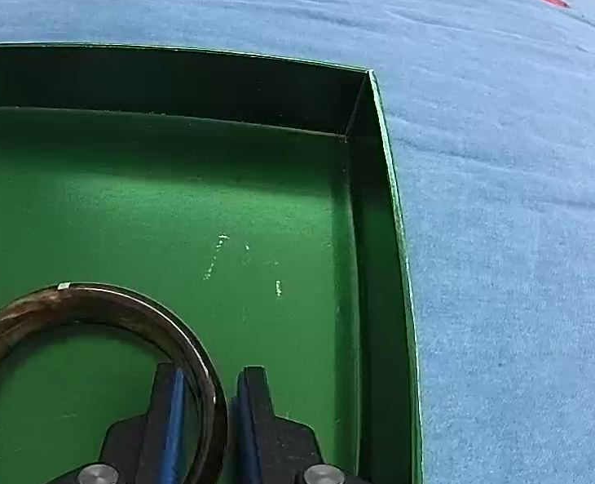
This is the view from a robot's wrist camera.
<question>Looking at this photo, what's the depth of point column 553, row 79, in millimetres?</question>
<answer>286 millimetres</answer>
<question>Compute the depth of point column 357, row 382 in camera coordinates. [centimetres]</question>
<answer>13.6 centimetres</answer>
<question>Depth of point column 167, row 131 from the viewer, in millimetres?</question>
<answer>180 millimetres</answer>
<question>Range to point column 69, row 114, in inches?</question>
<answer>7.0 inches</answer>
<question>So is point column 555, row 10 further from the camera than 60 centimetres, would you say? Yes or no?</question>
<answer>No</answer>
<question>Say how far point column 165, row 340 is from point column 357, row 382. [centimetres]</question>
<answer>5.4 centimetres</answer>
